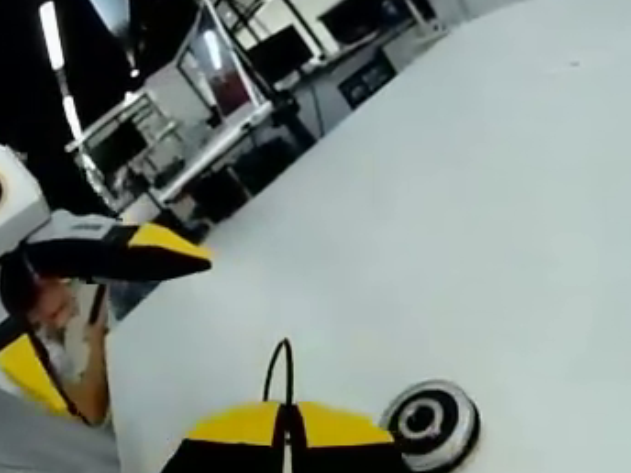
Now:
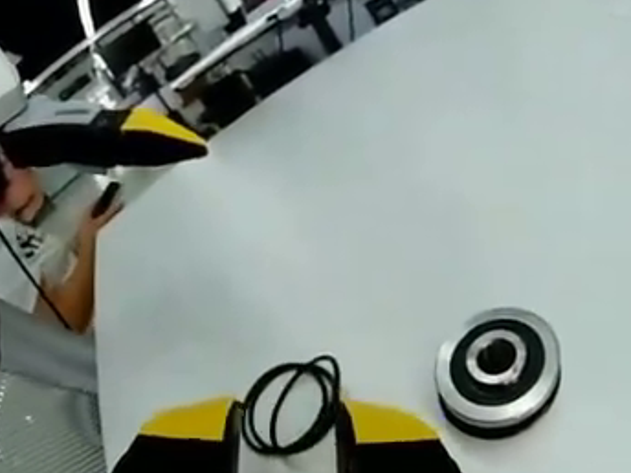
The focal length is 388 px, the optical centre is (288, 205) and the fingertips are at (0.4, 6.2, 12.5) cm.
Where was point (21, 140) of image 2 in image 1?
[43, 251]
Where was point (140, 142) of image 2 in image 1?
[148, 255]
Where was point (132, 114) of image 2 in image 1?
[140, 230]
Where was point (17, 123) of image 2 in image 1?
[40, 235]
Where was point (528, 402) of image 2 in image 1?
[445, 450]
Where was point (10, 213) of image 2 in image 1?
[44, 316]
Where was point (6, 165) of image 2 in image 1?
[34, 274]
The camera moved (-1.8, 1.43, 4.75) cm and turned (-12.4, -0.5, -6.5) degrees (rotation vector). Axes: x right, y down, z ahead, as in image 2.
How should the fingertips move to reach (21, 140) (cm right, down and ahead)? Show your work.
Same point in image 1: (43, 251)
Lens distortion: too large to triangulate
Depth by eye ≈ 18.4 cm
Right of the camera ≈ -15.6 cm
Down from the camera ≈ -3.8 cm
From the fingertips = (right, down, depth) − fingertips = (-15.6, -3.8, 18.4) − (0.4, 6.2, 12.5) = (-16.0, -10.0, 5.9) cm
Between the fingers? no
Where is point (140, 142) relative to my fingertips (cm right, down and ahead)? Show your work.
Same point in image 1: (148, 255)
Lens distortion: too large to triangulate
Depth by eye ≈ 18.7 cm
Right of the camera ≈ -7.6 cm
Down from the camera ≈ -3.3 cm
From the fingertips = (right, down, depth) − fingertips = (-7.6, -3.3, 18.7) − (0.4, 6.2, 12.5) = (-8.0, -9.5, 6.2) cm
Between the fingers? no
